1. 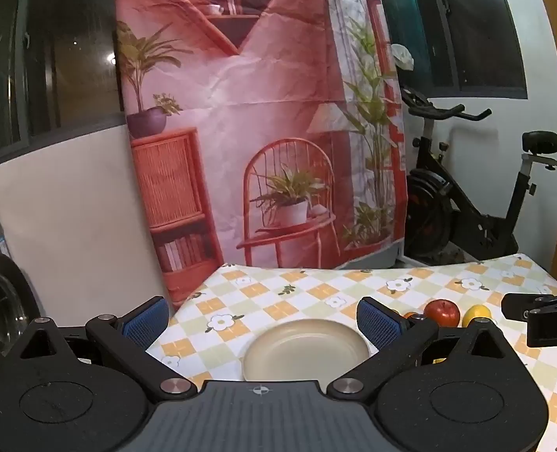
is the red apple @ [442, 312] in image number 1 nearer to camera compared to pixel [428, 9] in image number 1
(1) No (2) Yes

2

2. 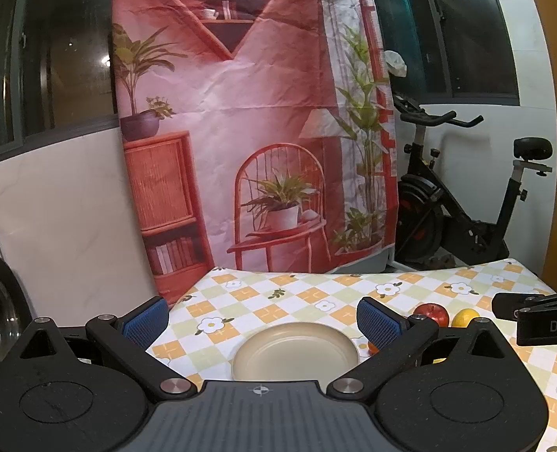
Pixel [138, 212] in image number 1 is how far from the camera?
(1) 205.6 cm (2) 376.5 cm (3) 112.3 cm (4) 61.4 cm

3

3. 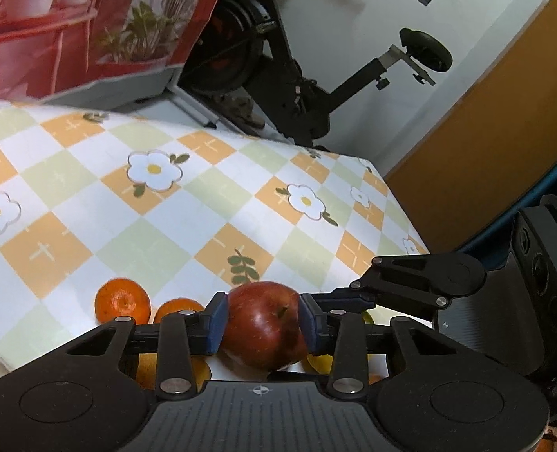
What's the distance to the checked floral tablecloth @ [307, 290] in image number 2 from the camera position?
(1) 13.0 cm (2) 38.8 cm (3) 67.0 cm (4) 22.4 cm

3

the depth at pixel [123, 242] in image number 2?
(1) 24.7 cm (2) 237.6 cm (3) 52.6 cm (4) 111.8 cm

4

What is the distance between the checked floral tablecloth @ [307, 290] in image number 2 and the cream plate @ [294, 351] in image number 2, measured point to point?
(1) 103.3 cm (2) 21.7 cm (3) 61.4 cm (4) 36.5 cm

2

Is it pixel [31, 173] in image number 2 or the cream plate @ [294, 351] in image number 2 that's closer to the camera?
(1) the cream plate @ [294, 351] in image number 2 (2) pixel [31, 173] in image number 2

1

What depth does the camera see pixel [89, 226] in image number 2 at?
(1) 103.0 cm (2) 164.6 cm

1

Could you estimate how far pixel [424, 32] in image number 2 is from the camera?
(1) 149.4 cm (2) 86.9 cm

1

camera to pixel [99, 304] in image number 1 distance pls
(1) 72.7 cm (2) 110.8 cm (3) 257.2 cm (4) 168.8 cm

2

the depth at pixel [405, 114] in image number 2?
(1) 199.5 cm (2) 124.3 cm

2

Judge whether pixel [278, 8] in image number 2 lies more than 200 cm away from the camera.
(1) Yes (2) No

2

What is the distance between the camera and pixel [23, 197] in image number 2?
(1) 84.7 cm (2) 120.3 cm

1

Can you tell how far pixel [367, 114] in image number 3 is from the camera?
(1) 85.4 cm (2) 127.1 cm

2

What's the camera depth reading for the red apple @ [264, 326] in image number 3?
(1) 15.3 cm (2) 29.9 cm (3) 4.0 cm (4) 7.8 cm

1

